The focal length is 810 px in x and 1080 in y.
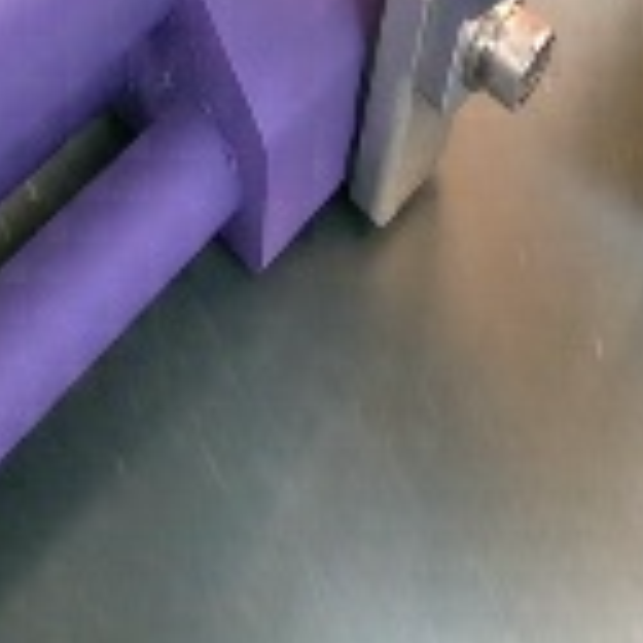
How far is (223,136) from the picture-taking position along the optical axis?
12.1 centimetres

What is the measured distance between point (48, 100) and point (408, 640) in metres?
0.07

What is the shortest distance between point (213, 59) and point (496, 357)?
0.06m

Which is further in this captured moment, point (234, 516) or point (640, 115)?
point (640, 115)

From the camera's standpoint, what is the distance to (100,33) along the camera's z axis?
10.5cm

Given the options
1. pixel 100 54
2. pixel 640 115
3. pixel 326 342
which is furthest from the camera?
pixel 640 115

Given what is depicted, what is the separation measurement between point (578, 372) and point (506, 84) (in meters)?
0.04

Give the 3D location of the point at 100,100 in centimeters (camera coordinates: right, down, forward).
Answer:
(-3.3, -2.4, 11.4)

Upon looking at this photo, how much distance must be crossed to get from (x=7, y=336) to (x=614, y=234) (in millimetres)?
103

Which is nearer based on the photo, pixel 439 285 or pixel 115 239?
pixel 115 239

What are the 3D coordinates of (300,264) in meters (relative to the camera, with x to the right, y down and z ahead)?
(-0.004, -0.007, 0.136)

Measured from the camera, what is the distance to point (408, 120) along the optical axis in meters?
0.12

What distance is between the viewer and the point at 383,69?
0.12 metres

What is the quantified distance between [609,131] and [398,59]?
0.192 feet

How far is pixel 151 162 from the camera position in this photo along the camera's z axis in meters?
0.12

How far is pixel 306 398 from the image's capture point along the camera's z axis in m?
0.13

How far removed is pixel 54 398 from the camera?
0.11 meters

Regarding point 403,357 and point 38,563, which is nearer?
point 38,563

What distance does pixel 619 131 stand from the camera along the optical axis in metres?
0.16

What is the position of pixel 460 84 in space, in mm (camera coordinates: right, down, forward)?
(20, -26, 120)

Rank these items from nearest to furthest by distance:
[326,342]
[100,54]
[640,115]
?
[100,54] → [326,342] → [640,115]

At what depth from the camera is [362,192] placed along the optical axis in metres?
0.14

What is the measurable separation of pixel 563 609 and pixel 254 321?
54mm
